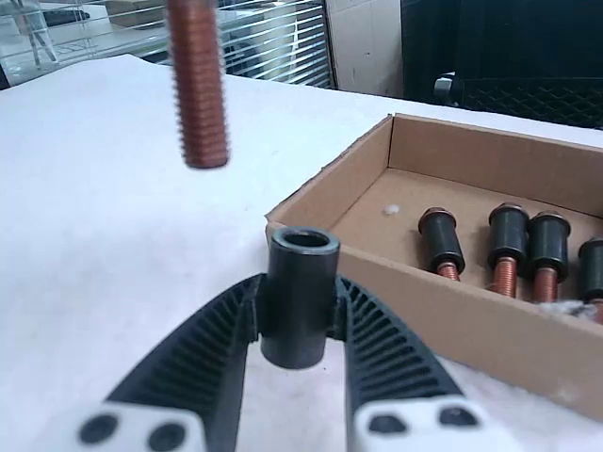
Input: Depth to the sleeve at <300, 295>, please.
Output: 11.3 cm
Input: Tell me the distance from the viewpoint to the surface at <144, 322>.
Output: 21.6 cm
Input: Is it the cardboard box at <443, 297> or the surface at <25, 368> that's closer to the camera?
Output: the cardboard box at <443, 297>
